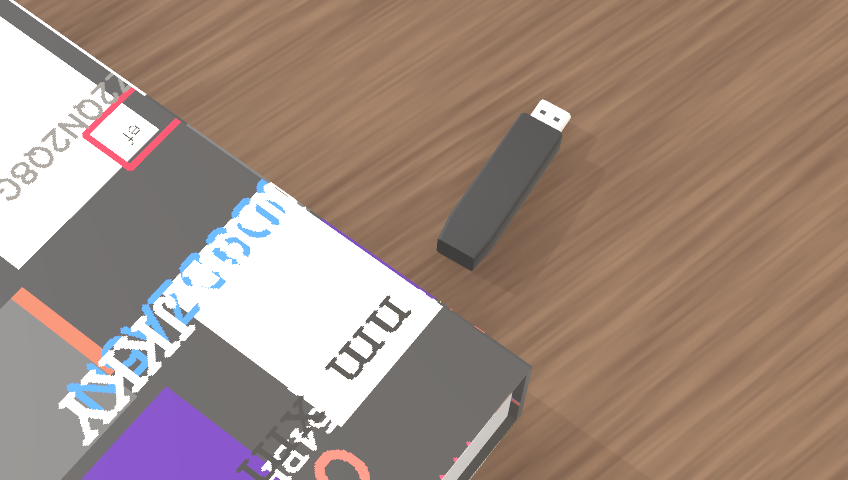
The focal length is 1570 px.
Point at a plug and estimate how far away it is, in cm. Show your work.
Pixel: (502, 185)
Edge pixels: (482, 168), (525, 197)
Apparent size = √((525 - 482)² + (197 - 168)²) = 52 px
Physical size ≈ 1.2 cm
Depth = focal length × physical size / apparent size = 1570 × 1.2 / 52 = 36.2 cm
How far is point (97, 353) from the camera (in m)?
0.310
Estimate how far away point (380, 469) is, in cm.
30.0
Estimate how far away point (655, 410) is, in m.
0.337
